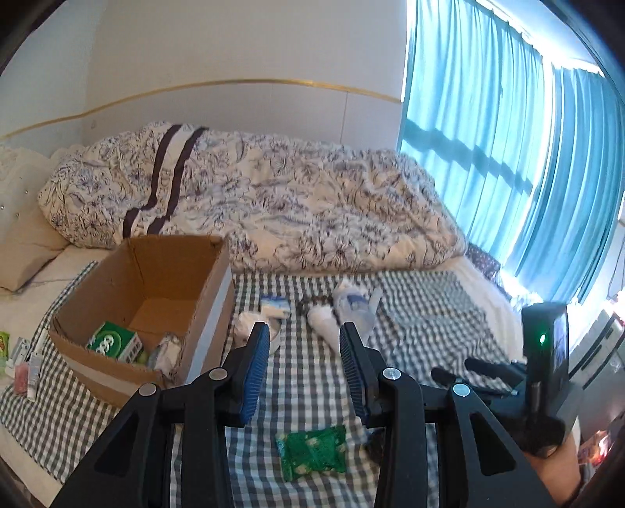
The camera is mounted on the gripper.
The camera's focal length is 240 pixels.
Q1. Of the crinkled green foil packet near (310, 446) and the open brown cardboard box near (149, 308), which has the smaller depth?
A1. crinkled green foil packet

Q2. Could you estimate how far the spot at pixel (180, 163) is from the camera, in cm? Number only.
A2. 70.3

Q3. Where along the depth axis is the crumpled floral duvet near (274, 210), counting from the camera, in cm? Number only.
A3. 65.3

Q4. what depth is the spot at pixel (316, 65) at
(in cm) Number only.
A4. 93.5

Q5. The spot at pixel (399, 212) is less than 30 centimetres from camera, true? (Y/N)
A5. N

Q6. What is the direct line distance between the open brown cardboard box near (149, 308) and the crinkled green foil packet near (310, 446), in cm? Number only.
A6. 41.0

